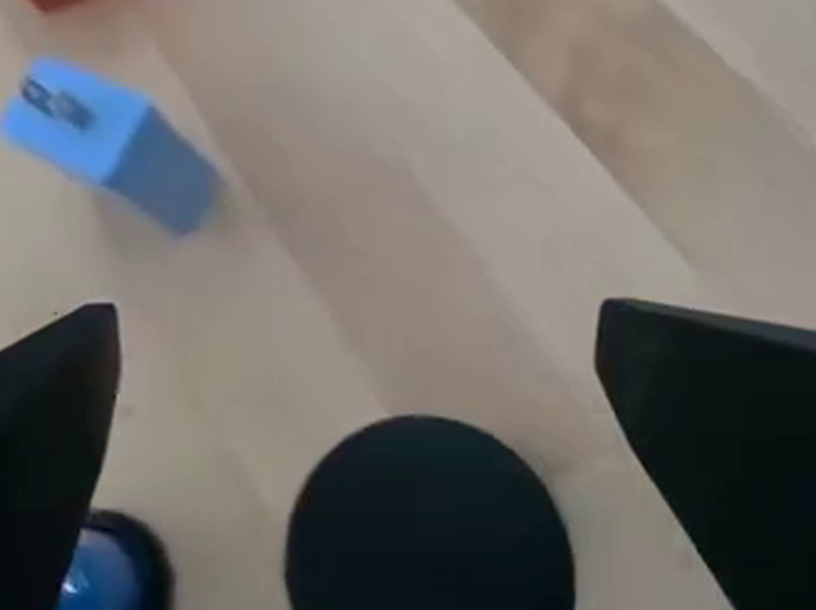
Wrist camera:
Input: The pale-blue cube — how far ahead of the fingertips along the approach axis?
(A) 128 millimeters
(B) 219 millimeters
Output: A
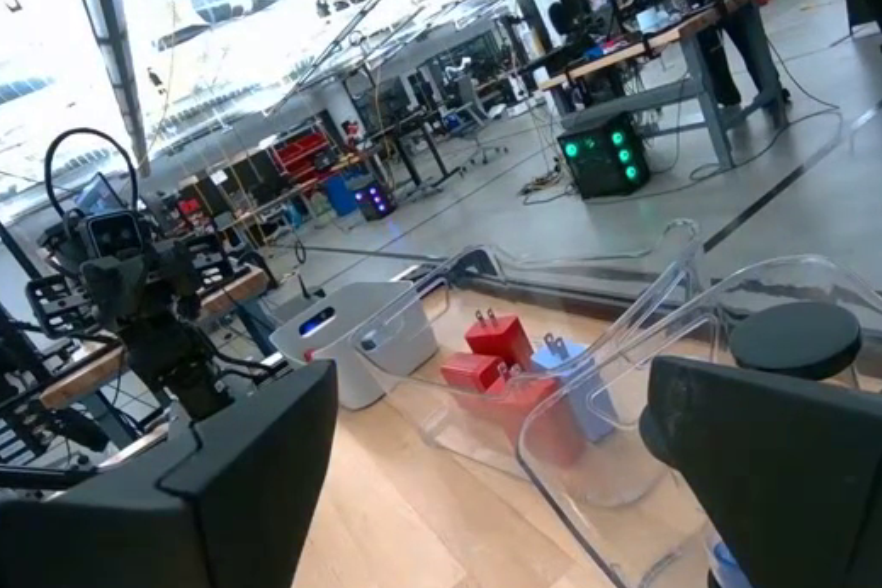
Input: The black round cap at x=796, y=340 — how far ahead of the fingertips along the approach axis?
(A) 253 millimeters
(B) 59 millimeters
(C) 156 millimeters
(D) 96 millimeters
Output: D
